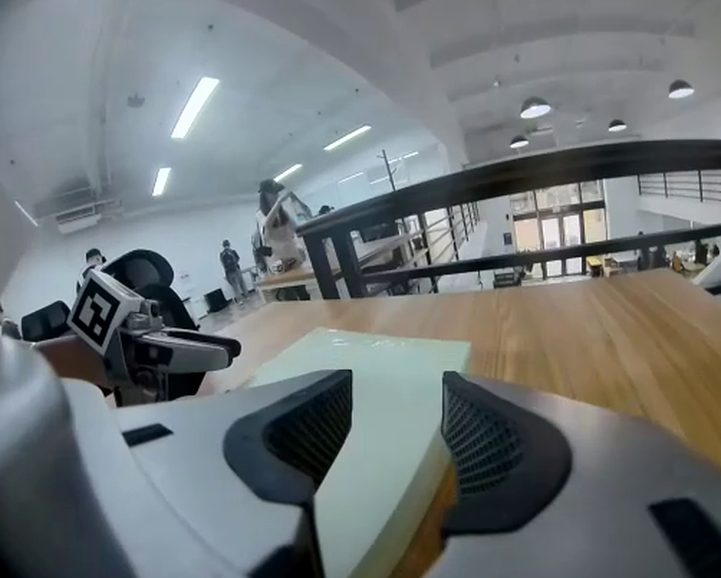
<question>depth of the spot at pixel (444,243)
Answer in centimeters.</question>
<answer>Close to 284.8 cm.</answer>
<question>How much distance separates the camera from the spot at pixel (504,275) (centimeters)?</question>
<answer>Looks like 690.7 cm.</answer>
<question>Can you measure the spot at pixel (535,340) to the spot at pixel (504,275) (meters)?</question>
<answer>That's roughly 8.380 m.</answer>
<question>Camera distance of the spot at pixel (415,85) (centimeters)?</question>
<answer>Looks like 215.4 cm.</answer>
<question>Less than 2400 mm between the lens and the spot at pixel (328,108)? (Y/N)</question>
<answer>N</answer>
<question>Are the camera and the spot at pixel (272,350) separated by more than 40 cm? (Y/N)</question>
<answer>Y</answer>
